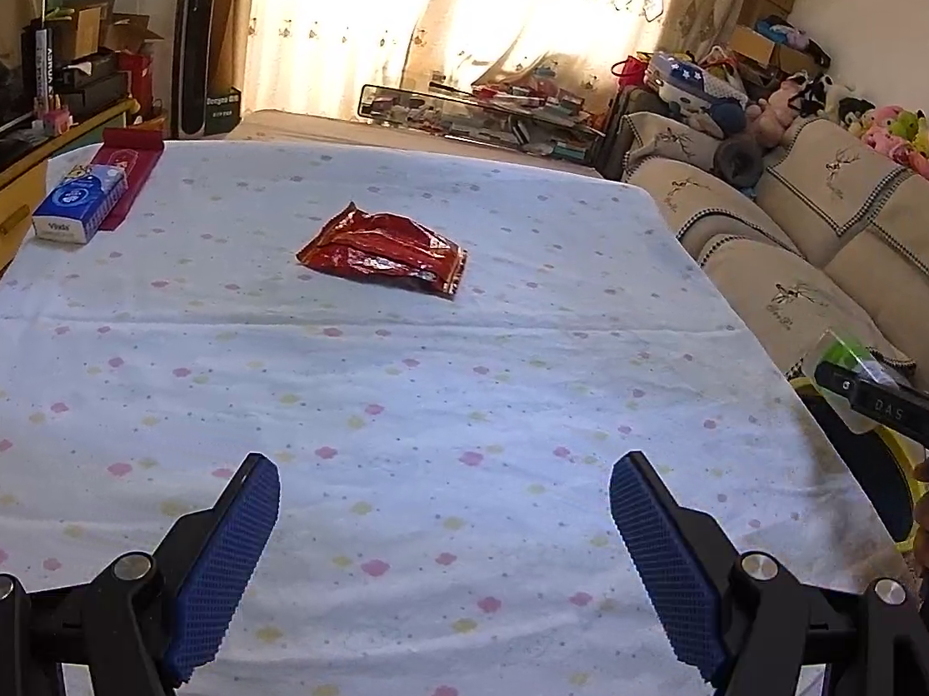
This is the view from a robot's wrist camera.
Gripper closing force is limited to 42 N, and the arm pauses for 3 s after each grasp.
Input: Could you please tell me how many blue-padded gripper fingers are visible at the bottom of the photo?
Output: There are two blue-padded gripper fingers.
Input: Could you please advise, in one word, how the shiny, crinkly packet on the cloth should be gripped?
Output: Gently
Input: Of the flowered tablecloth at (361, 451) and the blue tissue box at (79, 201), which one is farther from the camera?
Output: blue tissue box
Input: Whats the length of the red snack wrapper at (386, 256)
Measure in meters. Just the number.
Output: 0.111
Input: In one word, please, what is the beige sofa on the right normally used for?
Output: Sitting
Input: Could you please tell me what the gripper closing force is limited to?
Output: 42 N
